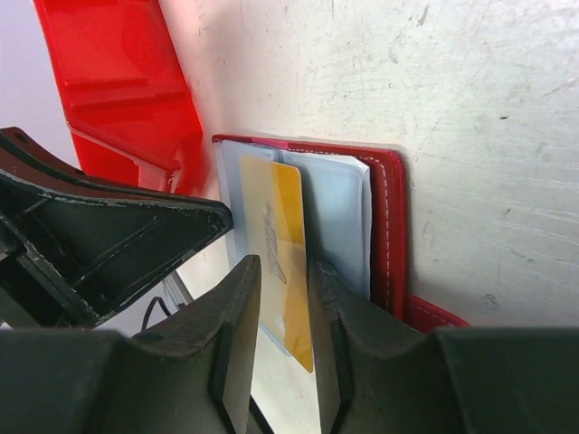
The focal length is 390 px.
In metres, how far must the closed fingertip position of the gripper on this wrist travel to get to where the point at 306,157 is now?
0.04

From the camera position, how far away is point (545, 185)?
7.0cm

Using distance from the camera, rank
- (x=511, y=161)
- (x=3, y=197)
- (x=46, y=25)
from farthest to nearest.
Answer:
(x=46, y=25) > (x=3, y=197) > (x=511, y=161)

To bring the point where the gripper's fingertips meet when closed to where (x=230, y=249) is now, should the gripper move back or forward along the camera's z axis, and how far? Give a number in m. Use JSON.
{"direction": "forward", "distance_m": 0.086}

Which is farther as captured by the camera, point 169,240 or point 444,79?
point 169,240

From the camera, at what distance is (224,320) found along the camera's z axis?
3.33 inches

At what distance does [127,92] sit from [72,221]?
10.3cm

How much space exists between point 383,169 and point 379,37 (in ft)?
0.11

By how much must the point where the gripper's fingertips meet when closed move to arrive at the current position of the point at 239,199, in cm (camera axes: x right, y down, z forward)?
(-2.3, -2.7, 4.9)

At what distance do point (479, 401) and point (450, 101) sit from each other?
7.0 centimetres

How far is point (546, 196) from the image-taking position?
7.0 centimetres

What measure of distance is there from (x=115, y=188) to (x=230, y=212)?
0.06 meters

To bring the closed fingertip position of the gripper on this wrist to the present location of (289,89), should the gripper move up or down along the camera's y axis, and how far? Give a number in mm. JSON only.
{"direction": "up", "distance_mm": 65}

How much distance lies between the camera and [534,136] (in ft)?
0.23

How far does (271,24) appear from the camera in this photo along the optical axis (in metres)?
0.14

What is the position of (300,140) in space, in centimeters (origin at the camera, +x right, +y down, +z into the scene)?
(0.4, -2.9, 14.7)

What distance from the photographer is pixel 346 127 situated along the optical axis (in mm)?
120

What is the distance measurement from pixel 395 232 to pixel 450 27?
0.05 m

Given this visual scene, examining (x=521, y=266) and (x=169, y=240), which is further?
(x=169, y=240)

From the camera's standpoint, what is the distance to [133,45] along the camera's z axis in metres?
0.26

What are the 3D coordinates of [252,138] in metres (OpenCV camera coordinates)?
(-0.017, -0.037, 0.186)

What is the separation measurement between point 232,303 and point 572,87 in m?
0.08

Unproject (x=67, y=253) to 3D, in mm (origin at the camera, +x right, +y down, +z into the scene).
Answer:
(-102, 17, 180)

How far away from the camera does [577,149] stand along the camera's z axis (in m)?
0.06

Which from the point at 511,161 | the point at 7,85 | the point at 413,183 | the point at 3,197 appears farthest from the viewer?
the point at 7,85

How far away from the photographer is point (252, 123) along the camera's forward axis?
18.4cm
